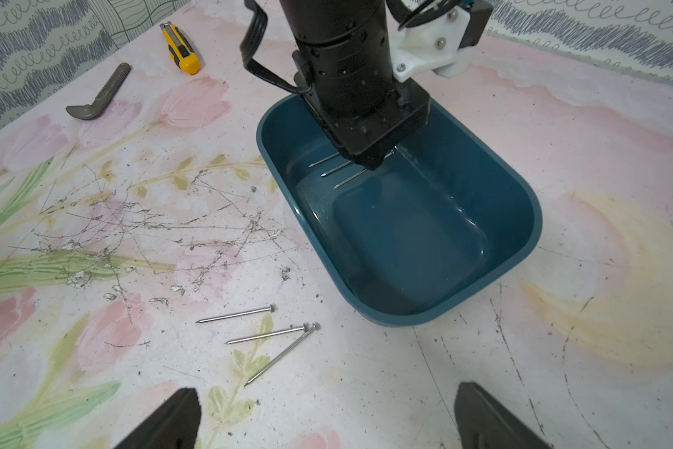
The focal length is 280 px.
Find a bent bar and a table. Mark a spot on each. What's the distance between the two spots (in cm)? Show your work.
Bent bar: at (98, 97), depth ~ 44.1 cm
Table: at (425, 385), depth ~ 22.2 cm
Difference in the image plane ~ 53.9 cm
Depth difference = 44.1 - 22.2 = 21.9 cm
Distance = sqrt(difference in the image plane**2 + depth difference**2) = sqrt(53.9**2 + 21.9**2) = 58.2 cm
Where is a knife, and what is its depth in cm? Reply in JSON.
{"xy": [180, 49], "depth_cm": 45.3}
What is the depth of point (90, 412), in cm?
24.1
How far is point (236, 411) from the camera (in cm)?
22.9
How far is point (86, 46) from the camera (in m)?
0.515
